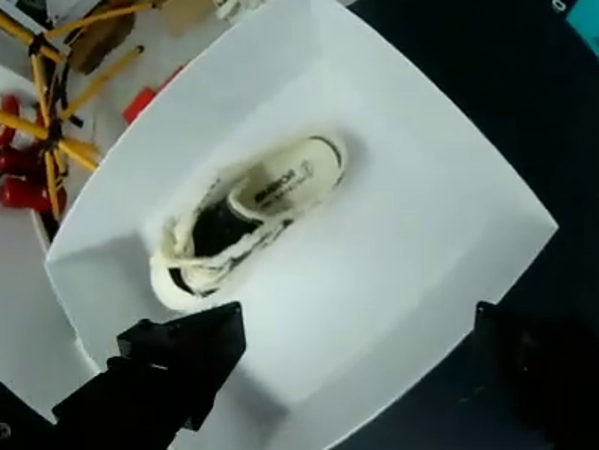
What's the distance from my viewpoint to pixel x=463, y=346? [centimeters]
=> 32
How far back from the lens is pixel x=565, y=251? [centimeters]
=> 30
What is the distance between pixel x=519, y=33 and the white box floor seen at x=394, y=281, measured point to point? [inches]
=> 15
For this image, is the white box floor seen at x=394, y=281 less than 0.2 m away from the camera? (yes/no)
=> no
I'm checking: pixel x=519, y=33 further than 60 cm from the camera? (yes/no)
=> no
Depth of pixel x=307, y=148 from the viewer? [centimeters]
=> 32
